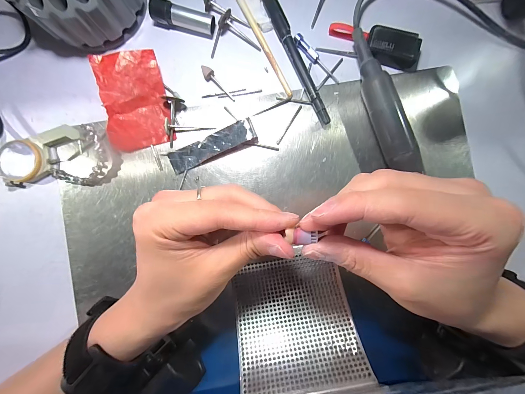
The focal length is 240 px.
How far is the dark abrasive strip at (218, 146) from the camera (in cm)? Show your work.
Edge pixels: (170, 163), (254, 128)
Physical size ≈ 8.6 cm
Apparent size = √((254 - 170)² + (163 - 128)²) = 91 px
Distance = focal length × physical size / apparent size = 240 × 8.6 / 91 = 22.7 cm
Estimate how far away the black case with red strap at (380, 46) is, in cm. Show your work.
Edge pixels: (328, 31), (419, 54)
Physical size ≈ 9.1 cm
Apparent size = √((419 - 328)² + (54 - 31)²) = 94 px
Distance = focal length × physical size / apparent size = 240 × 9.1 / 94 = 23.2 cm
